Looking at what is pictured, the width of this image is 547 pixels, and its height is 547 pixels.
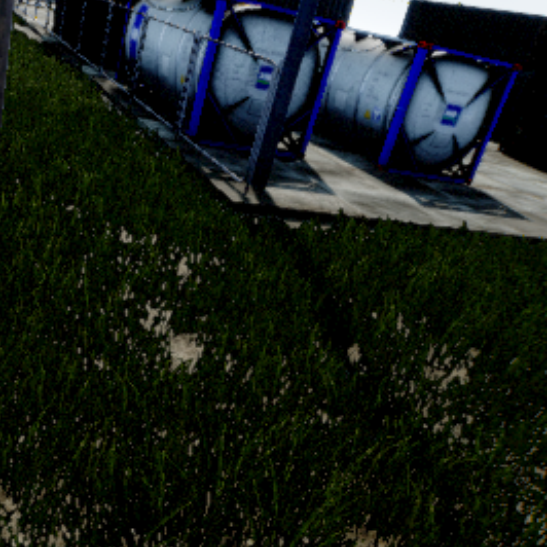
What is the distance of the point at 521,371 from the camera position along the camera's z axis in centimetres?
734

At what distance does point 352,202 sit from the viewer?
13.0m

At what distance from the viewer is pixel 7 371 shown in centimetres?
453

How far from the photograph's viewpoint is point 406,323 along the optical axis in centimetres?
756

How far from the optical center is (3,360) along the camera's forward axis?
4.82 m

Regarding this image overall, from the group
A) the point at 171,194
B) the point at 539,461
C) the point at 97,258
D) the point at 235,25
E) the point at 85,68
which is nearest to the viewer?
the point at 539,461

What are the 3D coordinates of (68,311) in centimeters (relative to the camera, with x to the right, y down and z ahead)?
(-192, 35, 588)

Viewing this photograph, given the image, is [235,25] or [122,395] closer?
[122,395]

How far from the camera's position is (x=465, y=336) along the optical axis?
774cm

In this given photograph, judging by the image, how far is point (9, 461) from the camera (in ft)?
12.4

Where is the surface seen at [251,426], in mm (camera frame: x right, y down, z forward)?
(-190, 1176, 5017)

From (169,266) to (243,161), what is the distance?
642 centimetres

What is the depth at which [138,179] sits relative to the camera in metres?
9.98

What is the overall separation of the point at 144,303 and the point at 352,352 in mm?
2067

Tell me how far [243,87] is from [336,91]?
5.12 metres

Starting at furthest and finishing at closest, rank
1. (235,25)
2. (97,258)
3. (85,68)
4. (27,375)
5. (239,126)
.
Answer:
(85,68)
(239,126)
(235,25)
(97,258)
(27,375)

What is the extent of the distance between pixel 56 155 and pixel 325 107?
11.4 meters

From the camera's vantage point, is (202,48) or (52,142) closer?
(52,142)

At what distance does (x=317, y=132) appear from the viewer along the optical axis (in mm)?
20614

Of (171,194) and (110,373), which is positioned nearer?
(110,373)

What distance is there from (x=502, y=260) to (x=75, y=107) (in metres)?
8.98

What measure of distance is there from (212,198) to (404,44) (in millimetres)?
9495

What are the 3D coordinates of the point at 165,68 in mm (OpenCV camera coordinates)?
(-2726, -4981, 16123)
